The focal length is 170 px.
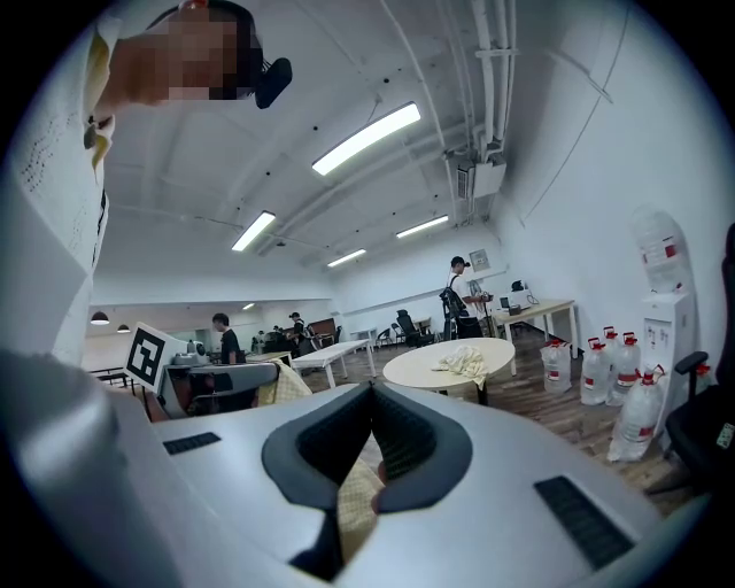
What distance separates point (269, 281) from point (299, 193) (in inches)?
109.28

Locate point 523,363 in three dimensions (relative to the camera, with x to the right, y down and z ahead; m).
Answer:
(2.347, 1.044, 2.028)

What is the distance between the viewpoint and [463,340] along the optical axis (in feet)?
5.444

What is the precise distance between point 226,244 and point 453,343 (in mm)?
5306

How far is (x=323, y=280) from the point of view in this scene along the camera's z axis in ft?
21.967

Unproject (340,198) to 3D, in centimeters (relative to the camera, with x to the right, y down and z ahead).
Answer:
(-60.6, -197.6, 318.0)

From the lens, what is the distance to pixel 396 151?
2417mm

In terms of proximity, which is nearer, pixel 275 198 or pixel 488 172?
pixel 488 172

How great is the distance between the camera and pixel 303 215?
3490 mm

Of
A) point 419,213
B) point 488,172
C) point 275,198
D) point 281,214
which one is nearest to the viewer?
point 488,172

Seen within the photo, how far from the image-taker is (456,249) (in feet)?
16.368

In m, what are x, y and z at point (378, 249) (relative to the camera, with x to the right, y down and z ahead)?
(0.274, -1.586, 5.814)

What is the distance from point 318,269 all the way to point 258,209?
11.933 ft

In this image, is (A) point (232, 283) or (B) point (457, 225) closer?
(A) point (232, 283)

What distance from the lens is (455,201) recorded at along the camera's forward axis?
11.364 feet

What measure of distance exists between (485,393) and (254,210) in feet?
15.399

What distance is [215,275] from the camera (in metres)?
3.279

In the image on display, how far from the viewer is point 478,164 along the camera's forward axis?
206.4 cm

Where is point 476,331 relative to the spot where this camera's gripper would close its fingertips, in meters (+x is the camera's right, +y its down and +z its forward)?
(1.410, 0.421, 1.952)

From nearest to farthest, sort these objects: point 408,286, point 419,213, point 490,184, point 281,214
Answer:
1. point 490,184
2. point 281,214
3. point 419,213
4. point 408,286

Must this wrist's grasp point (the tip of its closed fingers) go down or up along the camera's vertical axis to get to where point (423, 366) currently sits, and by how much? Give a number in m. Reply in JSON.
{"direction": "down", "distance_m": 0.493}

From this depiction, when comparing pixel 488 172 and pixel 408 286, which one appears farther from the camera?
pixel 408 286

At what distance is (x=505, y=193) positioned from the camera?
2.791 meters

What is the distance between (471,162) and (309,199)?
10.412 feet

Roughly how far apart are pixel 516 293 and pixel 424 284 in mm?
3360

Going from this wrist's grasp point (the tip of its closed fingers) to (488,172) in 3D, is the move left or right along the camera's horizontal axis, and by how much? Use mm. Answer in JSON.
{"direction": "right", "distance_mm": 2014}

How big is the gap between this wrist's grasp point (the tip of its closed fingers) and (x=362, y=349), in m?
6.794
